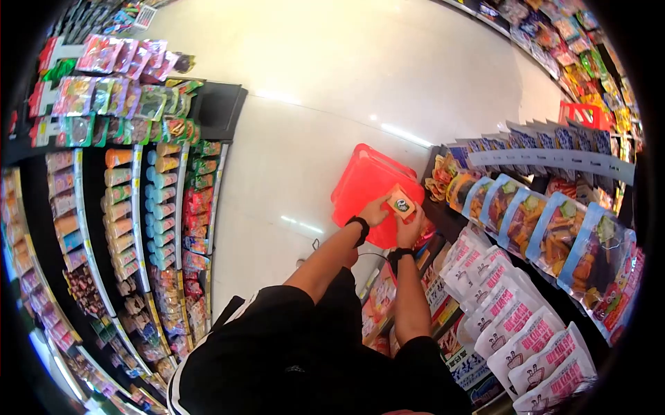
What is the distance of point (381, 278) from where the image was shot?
1.158 m

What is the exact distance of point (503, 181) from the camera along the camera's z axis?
344mm

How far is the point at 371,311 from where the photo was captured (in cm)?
111.9

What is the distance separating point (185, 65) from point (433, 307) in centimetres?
142.8

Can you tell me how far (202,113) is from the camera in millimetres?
1183

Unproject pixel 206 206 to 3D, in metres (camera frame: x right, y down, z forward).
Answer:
(-0.820, 0.050, 1.301)

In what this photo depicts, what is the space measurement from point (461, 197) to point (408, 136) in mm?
1221

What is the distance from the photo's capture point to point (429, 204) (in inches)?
36.85

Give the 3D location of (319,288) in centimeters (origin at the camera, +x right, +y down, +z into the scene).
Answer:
(-1.0, 15.6, 35.3)

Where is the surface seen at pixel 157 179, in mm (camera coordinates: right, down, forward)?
(-894, -105, 870)

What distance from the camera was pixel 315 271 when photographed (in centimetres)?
35.0

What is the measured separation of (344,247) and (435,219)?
22.66 inches

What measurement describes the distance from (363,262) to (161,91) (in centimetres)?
153.3

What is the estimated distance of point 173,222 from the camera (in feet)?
3.385

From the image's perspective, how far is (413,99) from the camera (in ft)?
5.050

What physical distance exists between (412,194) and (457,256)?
0.349 meters

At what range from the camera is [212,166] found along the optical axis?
122.9 centimetres
